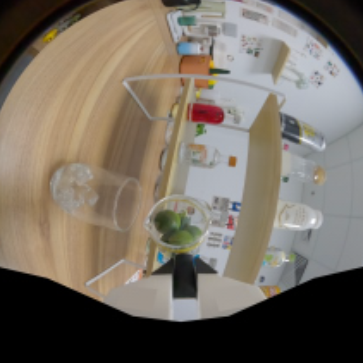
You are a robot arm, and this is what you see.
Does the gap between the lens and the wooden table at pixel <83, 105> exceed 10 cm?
Yep.

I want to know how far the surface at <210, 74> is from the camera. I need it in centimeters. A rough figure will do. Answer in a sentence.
The camera sees the surface at <210, 74> at a depth of 60 cm.

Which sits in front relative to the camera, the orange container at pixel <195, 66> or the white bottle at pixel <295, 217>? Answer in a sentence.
Of the white bottle at pixel <295, 217> and the orange container at pixel <195, 66>, the one nearer the lens is the white bottle.

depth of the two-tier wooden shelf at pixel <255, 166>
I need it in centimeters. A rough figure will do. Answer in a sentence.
The camera is separated from the two-tier wooden shelf at pixel <255, 166> by 31 cm.

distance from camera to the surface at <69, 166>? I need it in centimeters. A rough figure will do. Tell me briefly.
The depth of the surface at <69, 166> is 16 cm.

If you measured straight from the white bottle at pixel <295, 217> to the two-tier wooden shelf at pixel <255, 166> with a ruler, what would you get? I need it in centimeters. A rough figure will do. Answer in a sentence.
A straight line from the white bottle at pixel <295, 217> to the two-tier wooden shelf at pixel <255, 166> would be 15 cm long.

